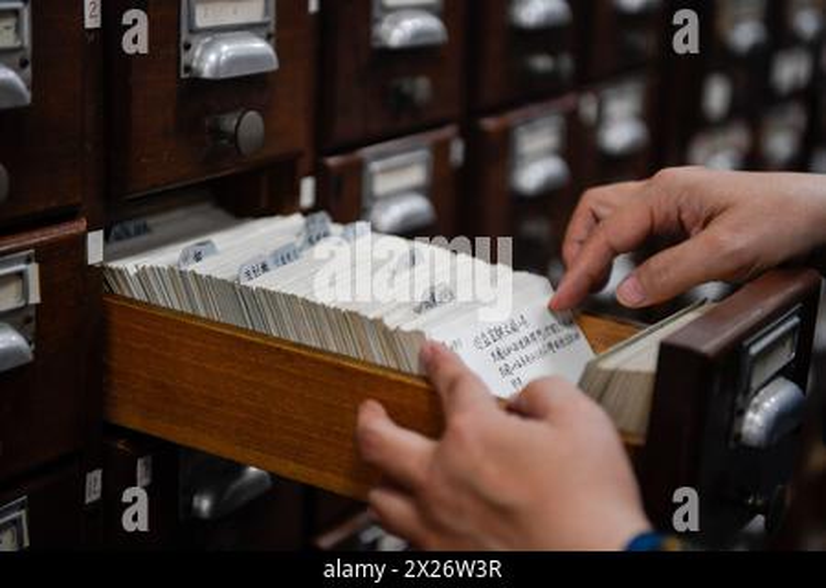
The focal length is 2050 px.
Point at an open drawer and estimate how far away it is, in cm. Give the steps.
Position in the image: (325, 397)
Edge pixels: (111, 392), (804, 386)
Size in the image = √((804 - 111)² + (392 - 386)²) = 693 px
Real size ≈ 44.7 cm
Depth = focal length × real size / size in the image = 2050 × 44.7 / 693 = 132.2 cm
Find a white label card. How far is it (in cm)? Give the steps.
Position in the image: (522, 350)
Edge pixels: (435, 339), (590, 348)
Size in the image = √((590 - 435)² + (348 - 339)²) = 155 px
Real size ≈ 10.2 cm
Depth = focal length × real size / size in the image = 2050 × 10.2 / 155 = 134.9 cm
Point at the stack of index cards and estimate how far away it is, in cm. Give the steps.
Position in the image: (347, 291)
Edge pixels: (109, 243), (586, 342)
Size in the image = √((586 - 109)² + (342 - 243)²) = 487 px
Real size ≈ 32.7 cm
Depth = focal length × real size / size in the image = 2050 × 32.7 / 487 = 137.6 cm
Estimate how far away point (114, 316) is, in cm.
141.2
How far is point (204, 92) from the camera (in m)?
1.458
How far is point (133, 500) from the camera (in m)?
1.486
